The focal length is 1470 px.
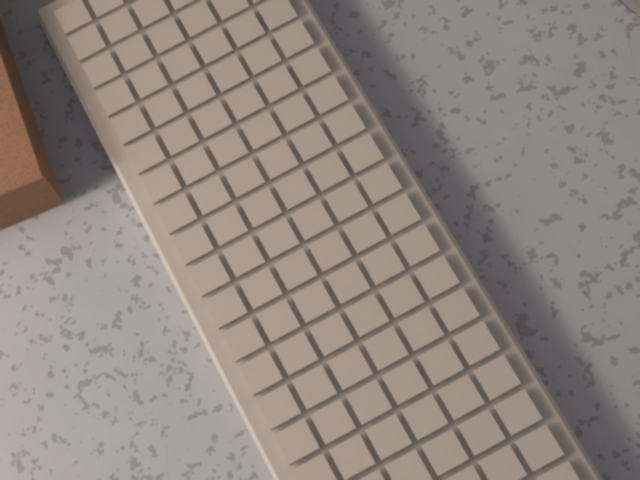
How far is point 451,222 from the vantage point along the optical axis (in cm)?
72.4

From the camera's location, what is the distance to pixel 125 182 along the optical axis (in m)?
0.743

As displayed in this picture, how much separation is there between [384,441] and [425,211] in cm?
11.6

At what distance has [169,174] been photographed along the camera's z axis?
2.420ft

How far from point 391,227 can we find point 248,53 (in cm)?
12.5

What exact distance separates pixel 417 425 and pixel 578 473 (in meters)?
0.075

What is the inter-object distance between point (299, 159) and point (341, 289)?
75 mm

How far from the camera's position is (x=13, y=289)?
0.745 m

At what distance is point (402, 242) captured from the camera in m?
0.706

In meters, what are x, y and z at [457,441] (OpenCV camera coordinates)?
(0.062, 0.091, 0.666)

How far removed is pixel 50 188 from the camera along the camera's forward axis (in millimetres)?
740

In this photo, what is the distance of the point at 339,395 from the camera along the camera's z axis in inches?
26.96

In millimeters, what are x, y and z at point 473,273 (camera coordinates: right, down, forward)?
(73, 16, 699)

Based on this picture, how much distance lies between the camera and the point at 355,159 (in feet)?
2.382

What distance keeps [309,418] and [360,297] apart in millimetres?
63

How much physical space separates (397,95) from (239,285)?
0.132 meters

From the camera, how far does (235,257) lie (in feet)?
2.347

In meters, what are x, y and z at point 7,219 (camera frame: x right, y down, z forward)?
(-0.160, -0.010, 0.751)
